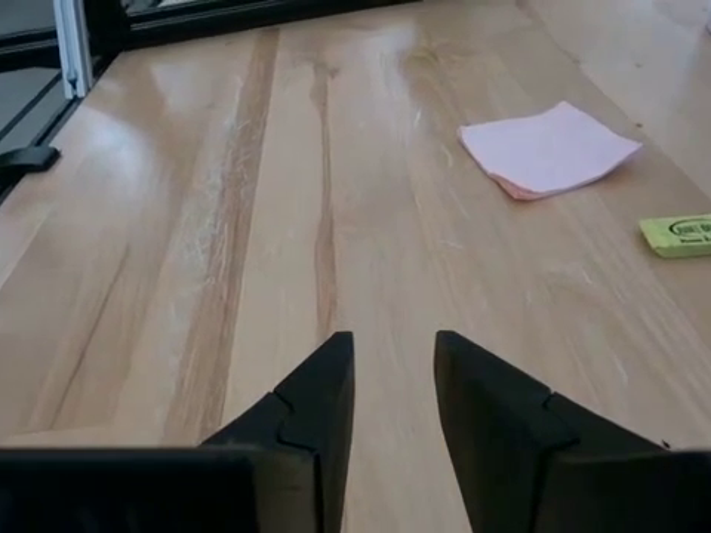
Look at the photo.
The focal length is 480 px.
The point at (46, 376) is less than 10 cm from camera, true? (yes/no)
=> No.
At what distance from the camera does the point at (125, 233) appear?
=> 28.2 cm.
What is the Euclidean distance between the point at (46, 376) and the point at (363, 330)?
=> 14.5 cm.
The point at (363, 330) or the point at (313, 57), which one's closer?
=> The point at (363, 330).
What is the Euclidean distance between the point at (313, 57) and the point at (533, 348)?
=> 35.0 cm.
How far does the point at (533, 348) lie from the point of view of this shot?
=> 19.1 cm.
Depth of the point at (120, 25) minus depth of the point at (74, 333)?
=> 28.1 cm.
